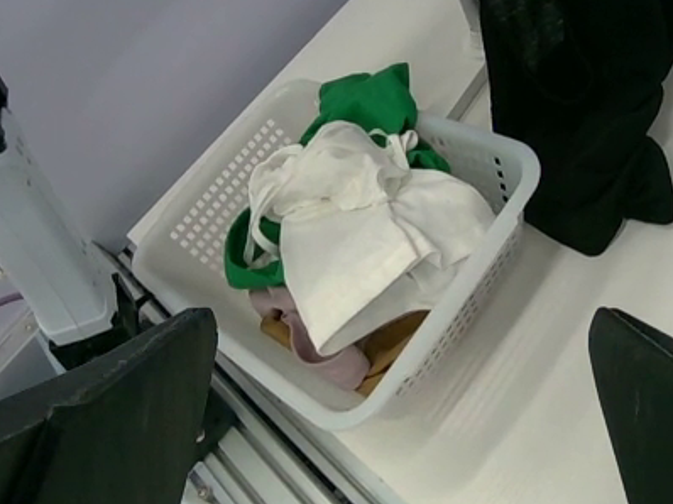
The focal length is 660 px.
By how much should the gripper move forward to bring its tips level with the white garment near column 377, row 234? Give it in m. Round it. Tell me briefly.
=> The white garment near column 377, row 234: 0.24 m.
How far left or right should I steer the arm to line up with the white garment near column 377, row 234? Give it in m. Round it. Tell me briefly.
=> Looks like 0.02 m left.
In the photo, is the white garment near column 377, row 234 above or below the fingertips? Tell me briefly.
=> The white garment near column 377, row 234 appears above the fingertips in the photo.
